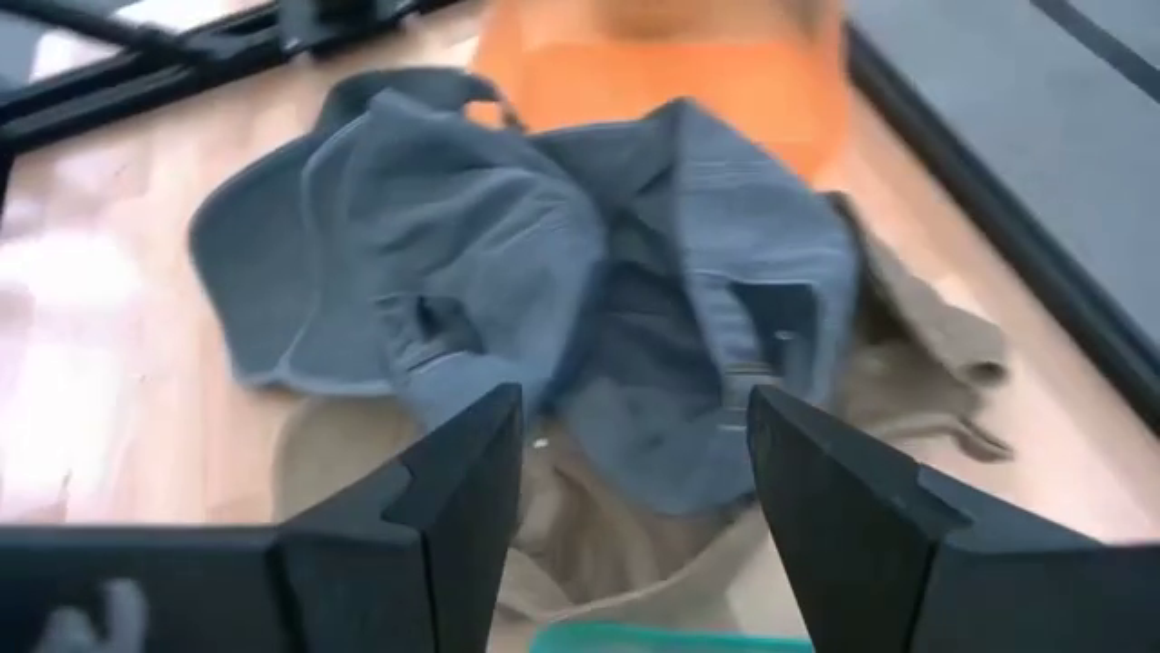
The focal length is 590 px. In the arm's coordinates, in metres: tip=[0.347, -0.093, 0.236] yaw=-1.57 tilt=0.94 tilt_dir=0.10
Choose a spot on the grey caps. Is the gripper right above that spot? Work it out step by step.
Grey caps: pixel (544, 272)
Spot straight below the gripper: (657, 580)
Offset right in the image ~ -0.044 m
Offset up in the image ~ 0.129 m
Image right, in the arm's axes = (cos(yaw), sin(yaw)) = (cos(-1.57), sin(-1.57)) = (0.001, -1.000)
Image up, in the arm's axes = (-sin(yaw), cos(yaw)) = (1.000, 0.001)
Move = offset right * image right + offset up * image up = -0.044 * (0.001, -1.000) + 0.129 * (1.000, 0.001) = (0.129, 0.044) m
Target = tip + move = (0.347, -0.093) + (0.129, 0.044) = (0.476, -0.049) m
Length of the move = sqrt(0.129**2 + 0.044**2) = 0.136 m
Lined up (within 0.02 m)? 0.136 >= 0.02, so no
